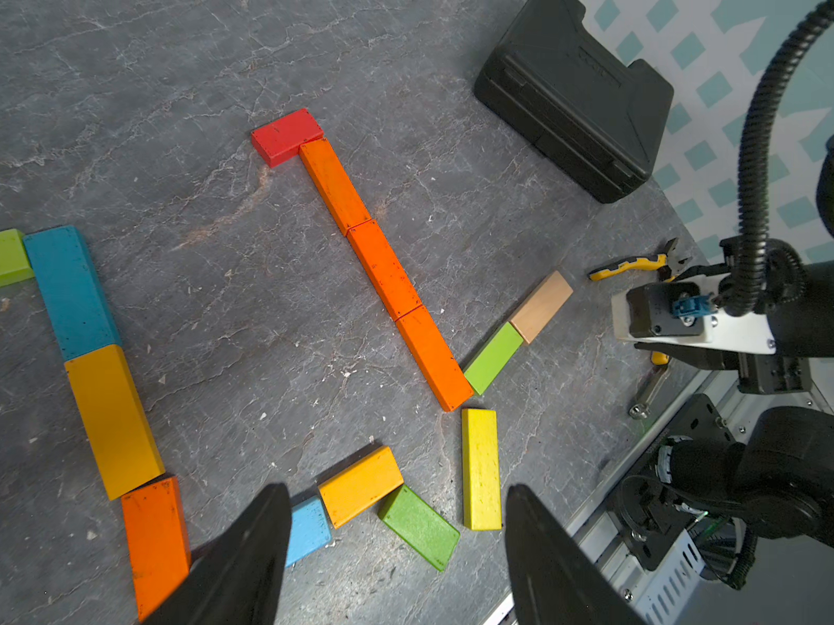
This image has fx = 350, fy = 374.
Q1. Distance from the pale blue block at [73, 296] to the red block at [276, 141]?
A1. 0.19 m.

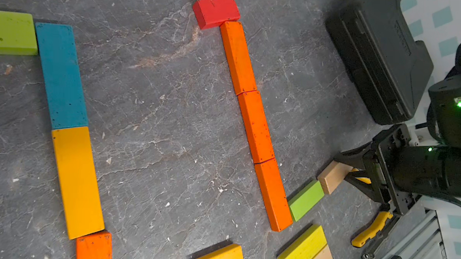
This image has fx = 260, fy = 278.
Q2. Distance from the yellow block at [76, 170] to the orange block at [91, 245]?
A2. 0.06 m.

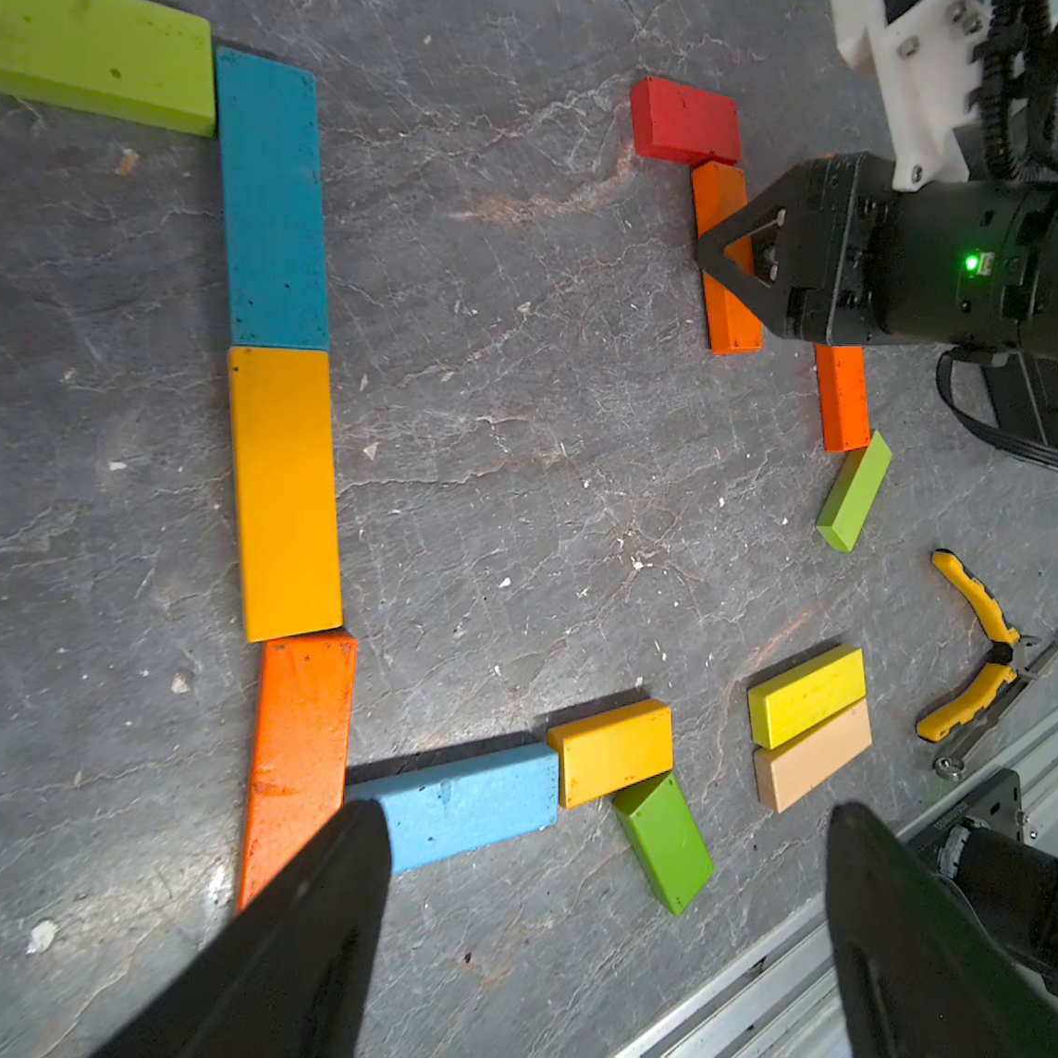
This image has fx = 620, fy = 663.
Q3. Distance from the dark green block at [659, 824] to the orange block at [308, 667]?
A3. 0.18 m.

